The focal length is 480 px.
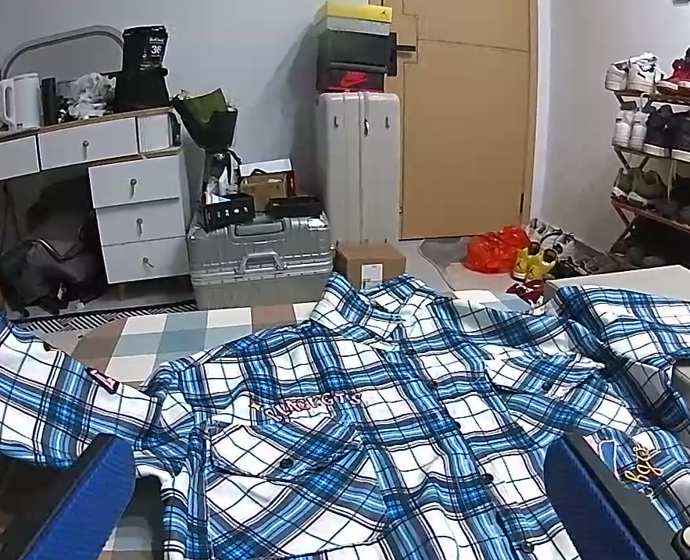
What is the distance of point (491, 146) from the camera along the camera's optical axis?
216.2 centimetres

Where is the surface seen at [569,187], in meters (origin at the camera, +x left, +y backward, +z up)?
(-1.057, -2.067, 0.444)

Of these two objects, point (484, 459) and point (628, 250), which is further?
point (628, 250)

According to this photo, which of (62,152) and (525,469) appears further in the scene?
(62,152)

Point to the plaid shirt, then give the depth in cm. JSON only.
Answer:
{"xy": [378, 511], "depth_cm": 31.5}

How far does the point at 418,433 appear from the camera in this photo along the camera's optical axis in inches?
15.58

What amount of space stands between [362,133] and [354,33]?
0.389 meters

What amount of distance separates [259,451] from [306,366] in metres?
0.130

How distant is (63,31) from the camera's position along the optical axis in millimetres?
1582

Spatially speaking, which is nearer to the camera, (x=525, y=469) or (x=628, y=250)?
(x=525, y=469)

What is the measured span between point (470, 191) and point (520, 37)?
81.0cm

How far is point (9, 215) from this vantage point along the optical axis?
1613 millimetres

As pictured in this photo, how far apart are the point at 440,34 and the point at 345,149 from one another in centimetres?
83.7

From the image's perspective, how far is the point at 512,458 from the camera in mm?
354

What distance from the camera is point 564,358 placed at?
47.7 cm

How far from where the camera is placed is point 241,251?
1.470m

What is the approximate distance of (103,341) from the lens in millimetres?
542

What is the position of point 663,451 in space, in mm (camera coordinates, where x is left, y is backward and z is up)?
(-268, -319, -140)
